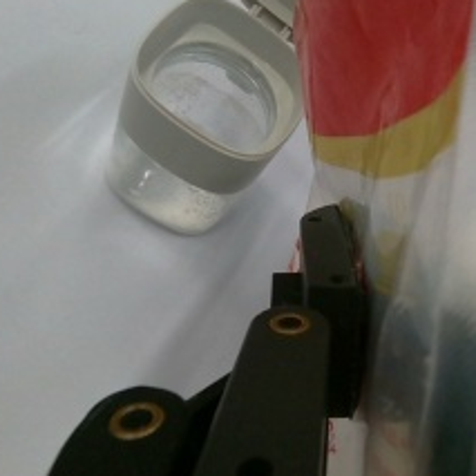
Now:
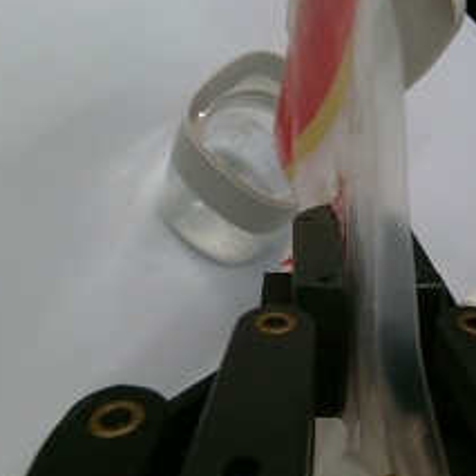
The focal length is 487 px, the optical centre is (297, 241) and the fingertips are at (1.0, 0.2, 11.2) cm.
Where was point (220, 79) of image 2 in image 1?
[163, 29]
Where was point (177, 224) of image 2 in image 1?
[131, 197]
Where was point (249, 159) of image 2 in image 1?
[198, 122]
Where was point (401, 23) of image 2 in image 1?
out of view
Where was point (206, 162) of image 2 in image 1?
[164, 120]
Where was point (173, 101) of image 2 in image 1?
[107, 66]
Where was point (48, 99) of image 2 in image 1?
out of view
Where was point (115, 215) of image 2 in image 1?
[60, 194]
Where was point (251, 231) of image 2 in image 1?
[217, 192]
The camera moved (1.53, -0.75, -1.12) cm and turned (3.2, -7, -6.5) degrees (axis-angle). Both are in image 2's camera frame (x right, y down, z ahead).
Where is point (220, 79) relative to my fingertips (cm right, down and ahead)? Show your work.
Same point in image 1: (163, 29)
Lens distortion: small
With the camera's turn undone = (163, 29) rotated by (-3.2, 7, 6.5) degrees = (249, 55)
Parallax in x = 249 - 220 = 29 px
Pixels from centre = 249 - 297 = -48 px
Depth = (focal length * move right - pixels from centre * move ahead) / parallax = (487 * 1.53 - (-48) * (-1.12)) / 29 = (745.11 - 53.76) / 29 = 691.35 / 29 = 23.8 cm
Right of the camera = (x - centre x) * depth / focal length = (220 - 297) * 23.8 / 487 = -3.8 cm
Down from the camera = (y - centre y) * depth / focal length = (79 - 241) * 23.8 / 487 = -7.9 cm
Offset = (right, down, depth) - fingertips = (-3.8, -7.9, 23.8) - (1.0, 0.2, 11.2) = (-4.8, -8.1, 12.6) cm
Is that point where the fingertips would close? no
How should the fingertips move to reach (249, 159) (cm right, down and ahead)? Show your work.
Same point in image 1: (198, 122)
Lens distortion: small
With the camera's turn undone = (198, 122) rotated by (-3.2, 7, 6.5) degrees = (272, 145)
Parallax in x = 272 - 249 = 23 px
Pixels from centre = 272 - 297 = -25 px
Depth = (focal length * move right - pixels from centre * move ahead) / parallax = (487 * 1.53 - (-25) * (-1.12)) / 23 = (745.11 - 28) / 23 = 717.11 / 23 = 31.2 cm
Right of the camera = (x - centre x) * depth / focal length = (249 - 297) * 31.2 / 487 = -3.1 cm
Down from the camera = (y - centre y) * depth / focal length = (159 - 241) * 31.2 / 487 = -5.3 cm
Offset = (right, down, depth) - fingertips = (-3.1, -5.3, 31.2) - (1.0, 0.2, 11.2) = (-4.1, -5.5, 20.0) cm
Is that point where the fingertips would close? no
